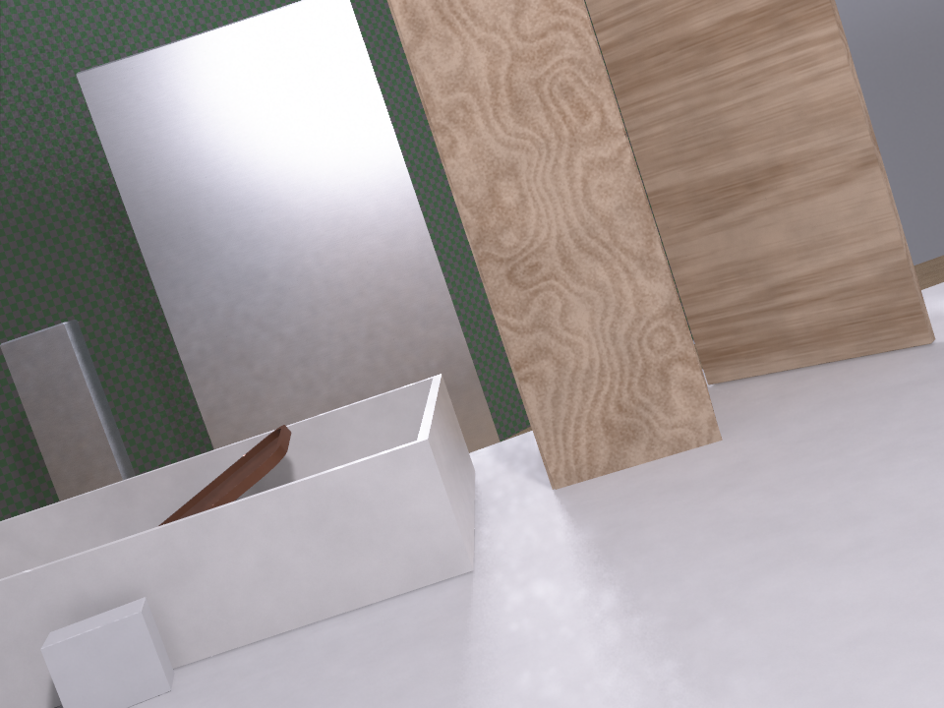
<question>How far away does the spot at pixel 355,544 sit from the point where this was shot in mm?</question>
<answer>Roughly 1096 mm.</answer>
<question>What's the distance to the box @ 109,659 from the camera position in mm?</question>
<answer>Roughly 1042 mm.</answer>
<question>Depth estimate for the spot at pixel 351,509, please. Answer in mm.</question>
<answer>Roughly 1092 mm.</answer>
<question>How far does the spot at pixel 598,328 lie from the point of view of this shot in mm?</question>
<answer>Roughly 1253 mm.</answer>
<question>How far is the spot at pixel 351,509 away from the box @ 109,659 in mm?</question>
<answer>Roughly 228 mm.</answer>
